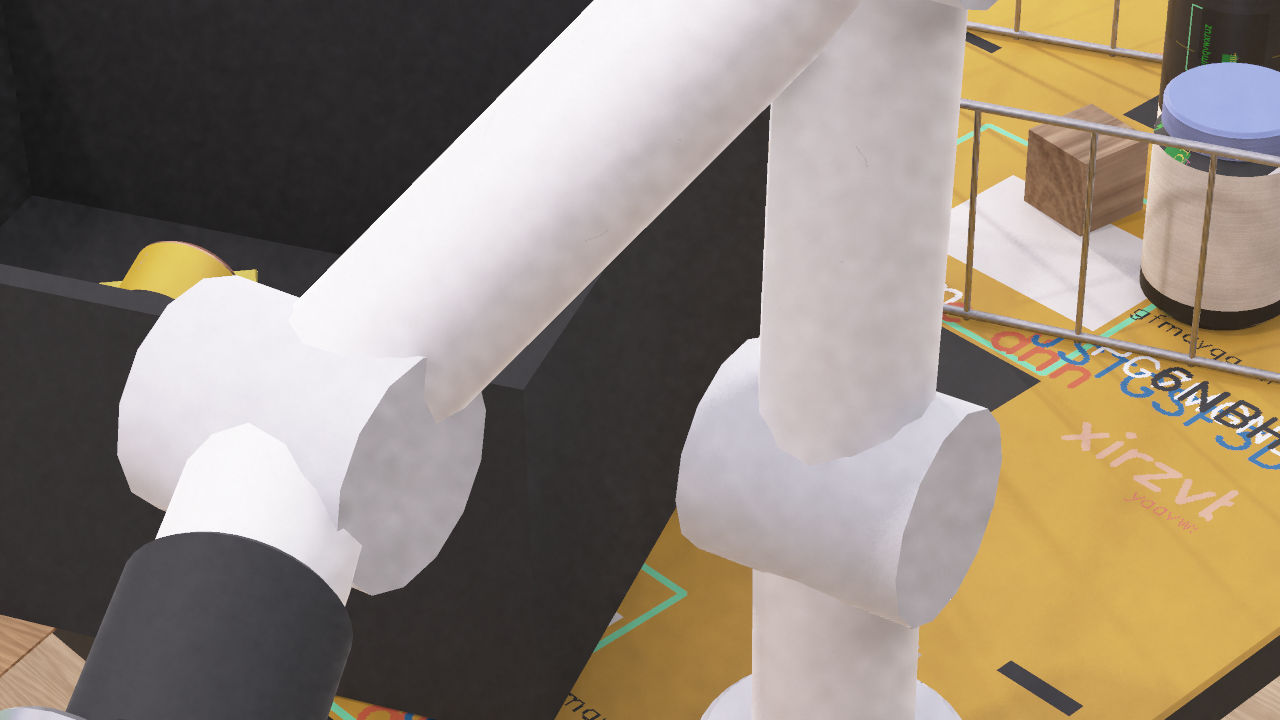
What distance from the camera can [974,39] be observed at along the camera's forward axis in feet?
5.282

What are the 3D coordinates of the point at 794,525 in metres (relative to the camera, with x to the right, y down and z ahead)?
(0.052, 0.056, 1.003)

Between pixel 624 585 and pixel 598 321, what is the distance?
0.146 metres

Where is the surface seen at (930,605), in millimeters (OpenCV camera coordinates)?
(100, 85, 1024)

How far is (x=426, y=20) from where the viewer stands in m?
1.342

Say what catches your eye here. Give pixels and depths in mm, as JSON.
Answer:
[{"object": "jar", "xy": [1237, 205], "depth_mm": 1334}]

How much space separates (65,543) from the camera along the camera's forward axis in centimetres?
118.7

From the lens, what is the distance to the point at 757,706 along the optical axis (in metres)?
1.083

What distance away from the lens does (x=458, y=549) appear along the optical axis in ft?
3.650

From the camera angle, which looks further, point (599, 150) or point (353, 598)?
point (353, 598)

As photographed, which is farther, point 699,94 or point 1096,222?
point 1096,222

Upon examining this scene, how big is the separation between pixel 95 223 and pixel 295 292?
0.401ft

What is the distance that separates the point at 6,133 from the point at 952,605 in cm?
53.8

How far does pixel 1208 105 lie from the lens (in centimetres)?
133.7

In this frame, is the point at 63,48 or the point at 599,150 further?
the point at 63,48

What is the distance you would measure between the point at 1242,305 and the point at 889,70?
49.5 cm

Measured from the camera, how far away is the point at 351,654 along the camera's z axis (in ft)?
3.821

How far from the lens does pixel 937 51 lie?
922mm
